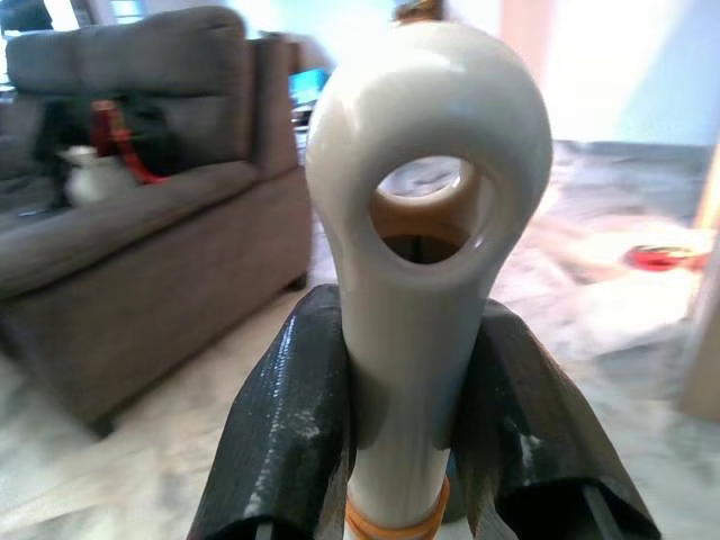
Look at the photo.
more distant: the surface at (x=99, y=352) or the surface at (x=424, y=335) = The surface at (x=99, y=352)
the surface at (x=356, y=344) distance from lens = 6.8 centimeters
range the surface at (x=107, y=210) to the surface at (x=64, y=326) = 25.7 centimeters
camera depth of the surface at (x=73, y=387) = 99.4 centimeters
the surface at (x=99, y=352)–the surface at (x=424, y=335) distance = 112.2 centimeters
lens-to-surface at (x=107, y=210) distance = 98.7 centimeters
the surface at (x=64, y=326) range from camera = 93.1 centimeters
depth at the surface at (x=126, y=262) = 99.2 centimeters
